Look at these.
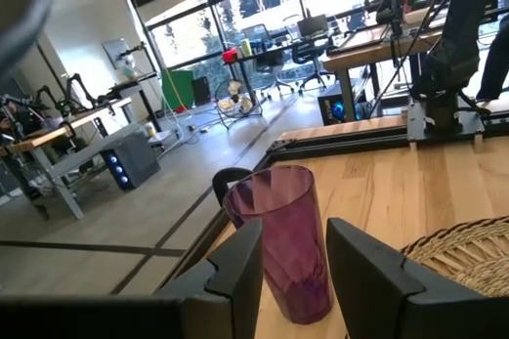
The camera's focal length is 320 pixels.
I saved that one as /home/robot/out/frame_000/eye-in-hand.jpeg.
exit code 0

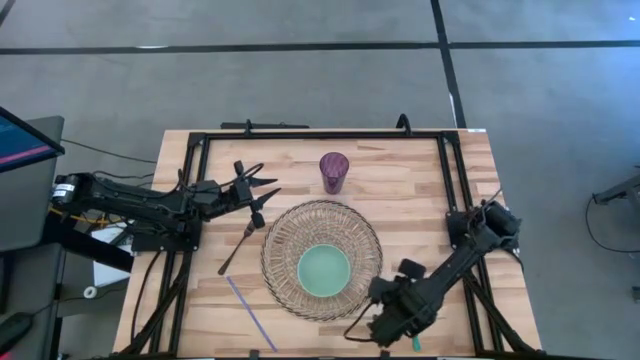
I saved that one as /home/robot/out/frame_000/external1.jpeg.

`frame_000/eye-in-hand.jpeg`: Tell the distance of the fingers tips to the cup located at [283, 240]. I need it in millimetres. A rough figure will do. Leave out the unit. 178
